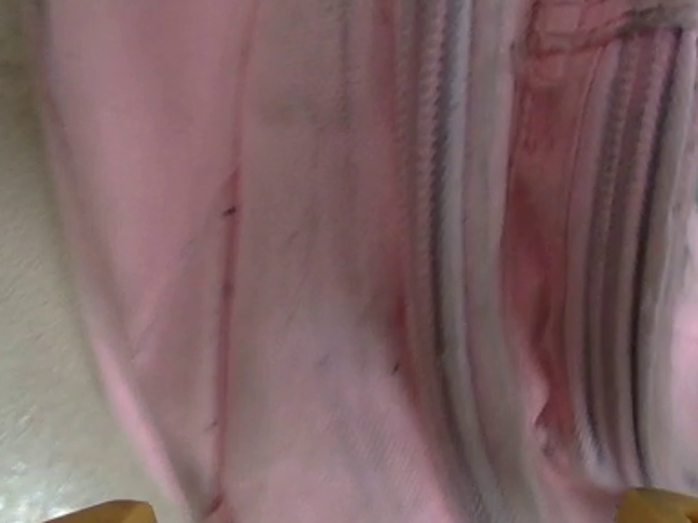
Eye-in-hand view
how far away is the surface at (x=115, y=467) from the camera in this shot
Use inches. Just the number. 7.2
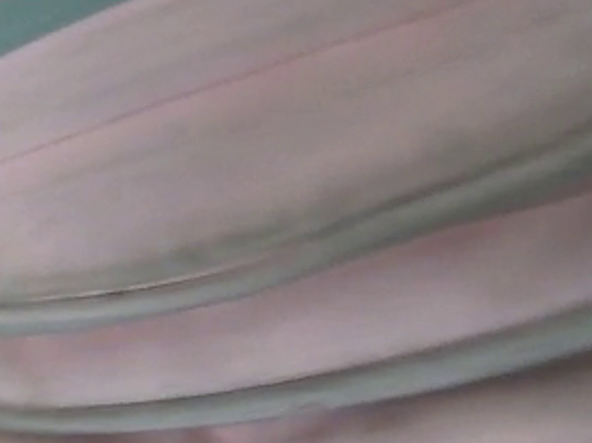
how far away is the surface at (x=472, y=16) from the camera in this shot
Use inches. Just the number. 5.1
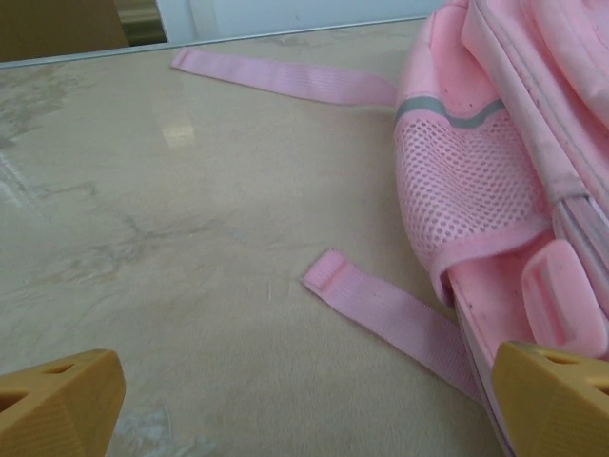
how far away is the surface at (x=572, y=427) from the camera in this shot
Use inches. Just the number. 2.7
